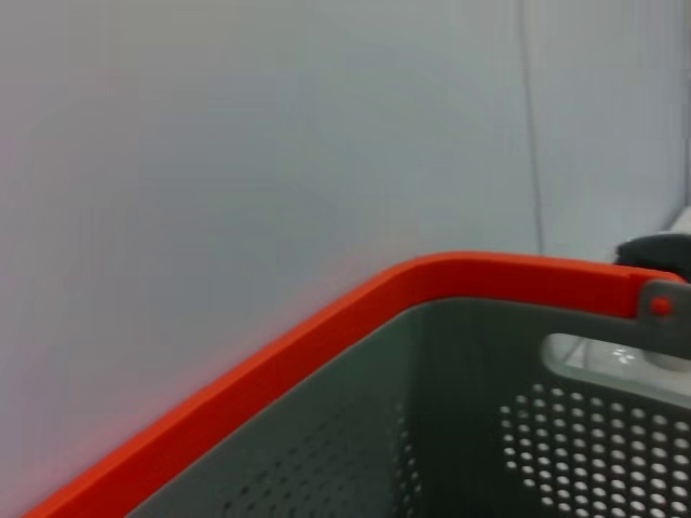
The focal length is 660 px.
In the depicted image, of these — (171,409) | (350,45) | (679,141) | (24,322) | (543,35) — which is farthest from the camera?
(679,141)

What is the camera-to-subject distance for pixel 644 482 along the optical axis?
0.343 m

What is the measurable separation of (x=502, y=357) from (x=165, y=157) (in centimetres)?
21.0

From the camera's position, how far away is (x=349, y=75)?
0.328 meters

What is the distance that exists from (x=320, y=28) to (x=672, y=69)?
52.6 cm

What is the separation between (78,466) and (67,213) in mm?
97

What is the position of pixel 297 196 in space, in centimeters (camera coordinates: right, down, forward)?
(-2.0, -3.2, 31.5)

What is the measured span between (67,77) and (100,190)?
0.040m

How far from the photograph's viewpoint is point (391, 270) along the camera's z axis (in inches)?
13.95

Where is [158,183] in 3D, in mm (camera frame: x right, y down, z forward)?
(-71, -31, 259)

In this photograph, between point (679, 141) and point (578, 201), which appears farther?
point (679, 141)

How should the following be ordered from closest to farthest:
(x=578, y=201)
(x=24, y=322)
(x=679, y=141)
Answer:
(x=24, y=322) < (x=578, y=201) < (x=679, y=141)

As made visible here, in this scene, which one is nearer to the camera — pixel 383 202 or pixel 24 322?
pixel 24 322

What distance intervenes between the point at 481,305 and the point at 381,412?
0.261ft

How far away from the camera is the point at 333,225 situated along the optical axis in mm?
335

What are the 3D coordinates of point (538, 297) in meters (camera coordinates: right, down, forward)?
(0.101, 0.017, 0.335)

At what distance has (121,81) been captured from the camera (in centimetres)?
24.2

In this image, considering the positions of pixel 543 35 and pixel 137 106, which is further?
pixel 543 35

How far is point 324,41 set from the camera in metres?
0.312

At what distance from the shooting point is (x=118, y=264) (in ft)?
0.826

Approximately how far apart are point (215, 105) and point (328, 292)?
0.115 m

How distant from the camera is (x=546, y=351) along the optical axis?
348mm

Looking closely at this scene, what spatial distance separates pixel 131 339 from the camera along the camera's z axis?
26.1cm
